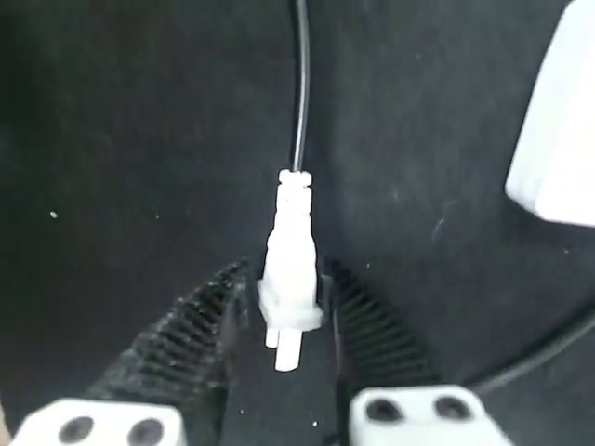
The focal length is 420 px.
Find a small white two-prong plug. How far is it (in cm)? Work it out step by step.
Position in the image: (290, 237)
Opposite edges: (263, 272), (316, 267)
Span in the image = sqrt((316 - 263)^2 + (272 - 267)^2) = 53 px
True span ≈ 1.5 cm
Depth = focal length * true span / span in the image = 420 * 1.5 / 53 = 11.9 cm
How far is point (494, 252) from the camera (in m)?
0.126
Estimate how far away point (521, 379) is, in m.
0.142
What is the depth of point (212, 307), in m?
0.107
